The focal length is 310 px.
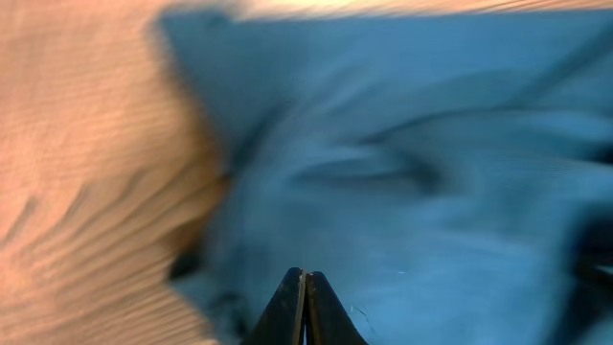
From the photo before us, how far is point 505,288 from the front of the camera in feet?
0.757

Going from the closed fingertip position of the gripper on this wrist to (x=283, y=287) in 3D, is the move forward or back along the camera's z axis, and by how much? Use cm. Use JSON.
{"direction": "back", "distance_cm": 1.7}

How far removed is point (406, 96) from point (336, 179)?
2.69 inches

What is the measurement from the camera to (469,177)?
8.35 inches

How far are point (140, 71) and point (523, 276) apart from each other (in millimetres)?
293

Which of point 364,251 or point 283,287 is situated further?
point 364,251

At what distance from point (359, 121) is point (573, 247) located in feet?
0.645

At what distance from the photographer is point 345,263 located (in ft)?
0.675

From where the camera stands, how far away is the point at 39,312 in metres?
0.180

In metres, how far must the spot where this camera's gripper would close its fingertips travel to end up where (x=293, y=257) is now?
0.106

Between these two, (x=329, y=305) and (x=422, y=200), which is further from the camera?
(x=422, y=200)

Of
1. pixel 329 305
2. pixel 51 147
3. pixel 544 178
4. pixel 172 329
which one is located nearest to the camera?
pixel 329 305

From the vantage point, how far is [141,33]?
0.165 meters

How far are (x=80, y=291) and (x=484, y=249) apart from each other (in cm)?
26.5

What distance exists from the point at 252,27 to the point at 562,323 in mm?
313

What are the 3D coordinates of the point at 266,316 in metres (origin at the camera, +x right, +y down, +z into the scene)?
(-0.008, 0.030, 0.064)

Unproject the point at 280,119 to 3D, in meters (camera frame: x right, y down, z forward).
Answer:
(-0.016, -0.032, 0.184)

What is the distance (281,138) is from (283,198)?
3.7cm

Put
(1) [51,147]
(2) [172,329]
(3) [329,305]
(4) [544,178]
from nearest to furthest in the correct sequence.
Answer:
(3) [329,305]
(1) [51,147]
(2) [172,329]
(4) [544,178]

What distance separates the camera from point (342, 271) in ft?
0.677

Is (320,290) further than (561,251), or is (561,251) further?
(561,251)

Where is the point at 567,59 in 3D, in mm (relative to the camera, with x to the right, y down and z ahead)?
(176, -77, 208)

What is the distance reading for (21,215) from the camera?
170mm

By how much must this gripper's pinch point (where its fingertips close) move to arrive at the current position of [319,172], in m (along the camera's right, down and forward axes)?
(0.008, -0.034, 0.099)

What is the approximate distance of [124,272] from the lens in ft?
0.602

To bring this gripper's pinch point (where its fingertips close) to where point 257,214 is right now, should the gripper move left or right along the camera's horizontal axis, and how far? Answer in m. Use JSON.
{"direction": "left", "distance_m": 0.030}

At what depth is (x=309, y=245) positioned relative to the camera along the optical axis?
0.657 ft
